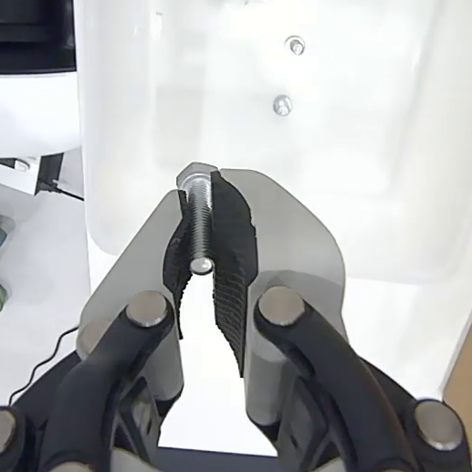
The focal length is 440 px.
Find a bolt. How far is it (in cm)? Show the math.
Pixel: (193, 182)
Opposite edges: (195, 163), (195, 274)
Apparent span = 274 - 163 = 111 px
Physical span ≈ 3.4 cm
Distance from the camera = focal length * physical span / apparent span = 440 * 3.4 / 111 = 13.5 cm
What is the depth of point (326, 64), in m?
0.277
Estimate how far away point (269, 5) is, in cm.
26.4
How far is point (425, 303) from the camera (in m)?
0.353
